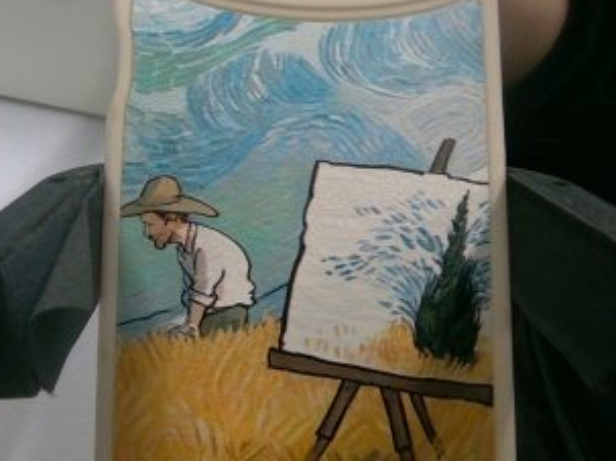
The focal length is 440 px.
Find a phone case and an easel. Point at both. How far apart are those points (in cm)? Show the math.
Phone case: pixel (305, 317), depth ≈ 8.2 cm
Easel: pixel (395, 384), depth ≈ 8.2 cm
Offset in the image plane ≈ 2.1 cm
Depth offset = 8.2 - 8.2 = 0.0 cm
Total distance = √(offset in the image plane² + depth offset²) = √(2.1² + 0.0²) = 2.1 cm
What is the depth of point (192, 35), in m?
0.084
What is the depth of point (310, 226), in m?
0.081
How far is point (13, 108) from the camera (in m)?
0.266
